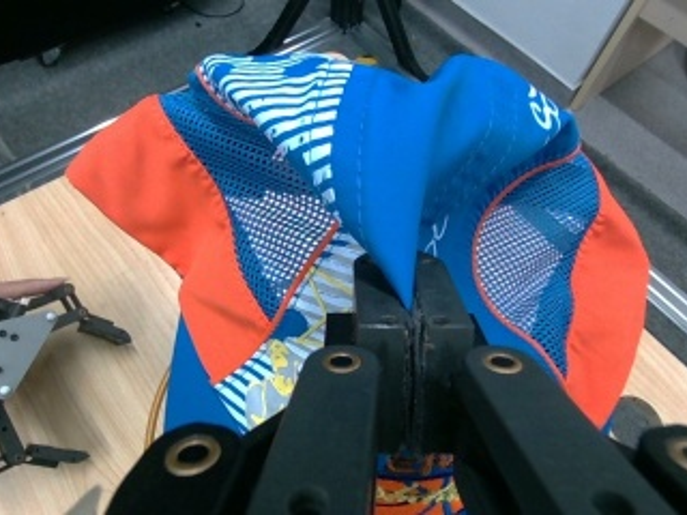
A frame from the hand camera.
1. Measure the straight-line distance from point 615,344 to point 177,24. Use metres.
1.773 metres
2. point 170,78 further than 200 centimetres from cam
Nope
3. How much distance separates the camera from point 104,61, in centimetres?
146.4 centimetres
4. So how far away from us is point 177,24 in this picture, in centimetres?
157.2 centimetres
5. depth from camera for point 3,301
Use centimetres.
31.3 centimetres
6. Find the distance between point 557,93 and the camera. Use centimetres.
144.0 centimetres
